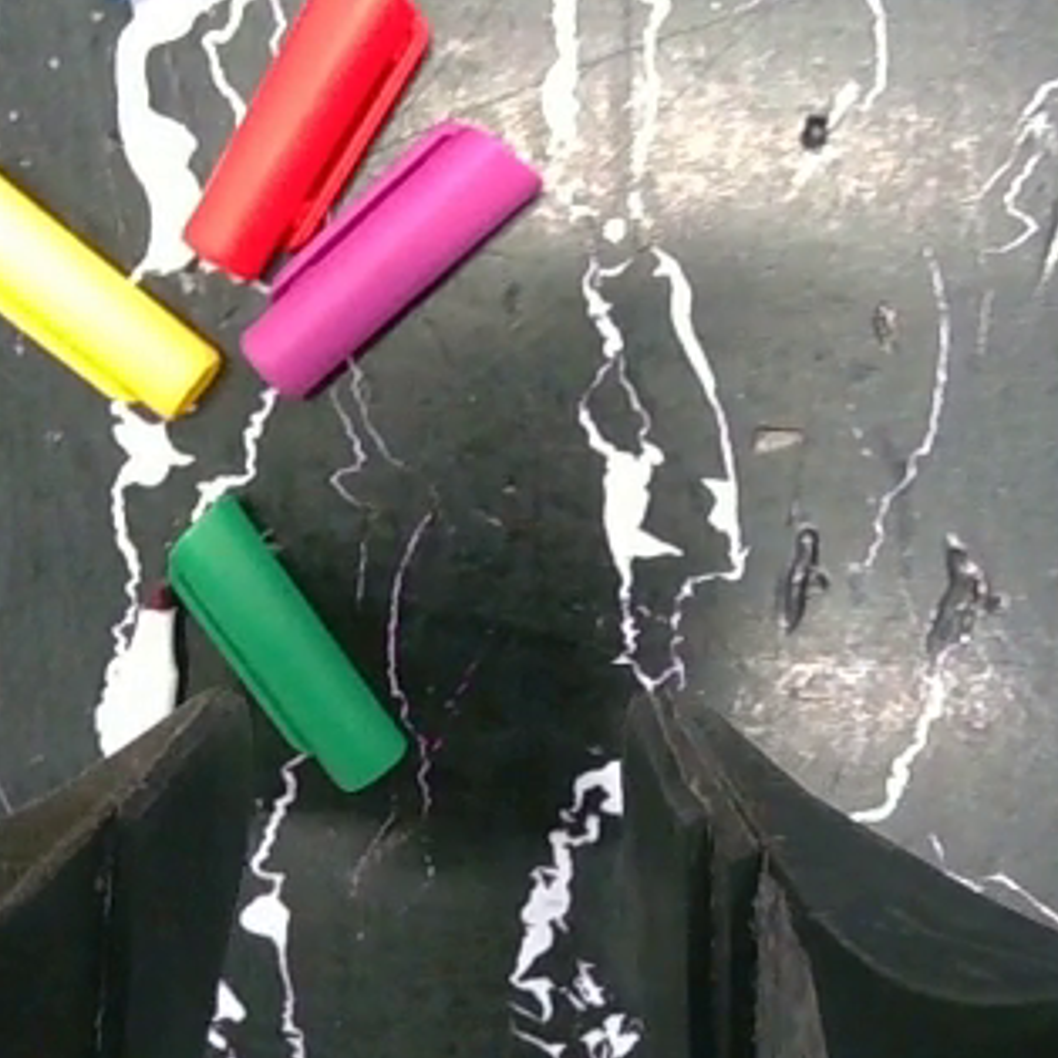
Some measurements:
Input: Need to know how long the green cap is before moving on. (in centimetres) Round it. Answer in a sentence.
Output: The longest measurement of the green cap is around 4 centimeters.
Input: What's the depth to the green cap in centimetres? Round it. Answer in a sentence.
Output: The distance between the lens and the green cap is 17 centimeters.
